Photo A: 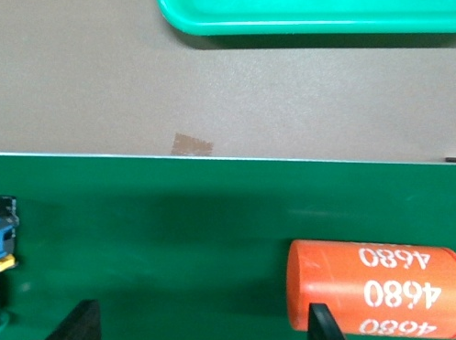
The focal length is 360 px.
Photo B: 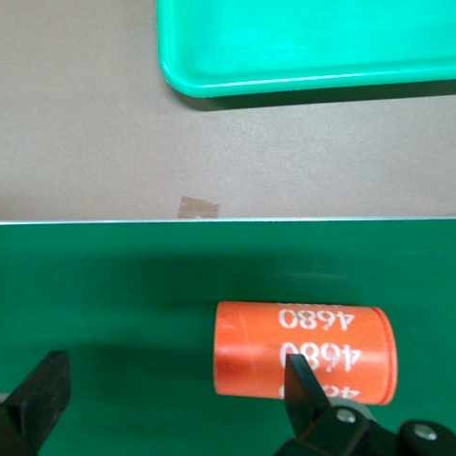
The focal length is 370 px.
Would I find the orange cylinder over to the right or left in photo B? Right
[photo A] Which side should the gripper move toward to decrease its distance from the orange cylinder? Right
